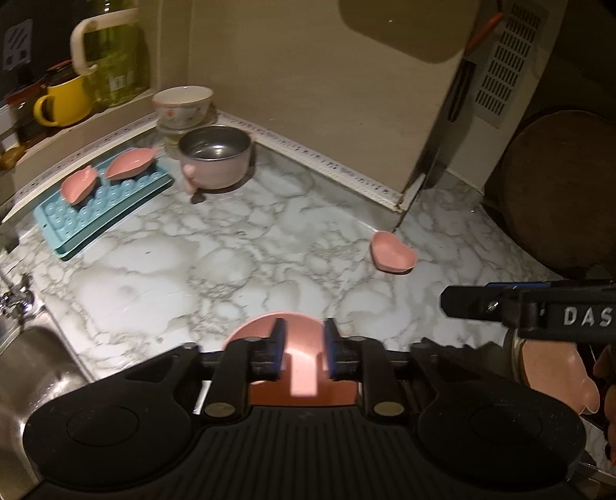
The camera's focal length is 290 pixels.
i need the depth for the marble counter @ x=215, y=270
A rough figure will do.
About 36 cm from the camera.

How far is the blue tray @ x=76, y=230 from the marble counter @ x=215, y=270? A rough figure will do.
Around 23 cm.

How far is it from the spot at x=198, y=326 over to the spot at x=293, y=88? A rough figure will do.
Roughly 37 cm.

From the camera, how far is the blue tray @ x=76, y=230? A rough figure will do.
About 32 cm.

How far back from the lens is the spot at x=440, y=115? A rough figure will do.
Around 32 cm.

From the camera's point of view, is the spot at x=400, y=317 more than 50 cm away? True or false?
False.

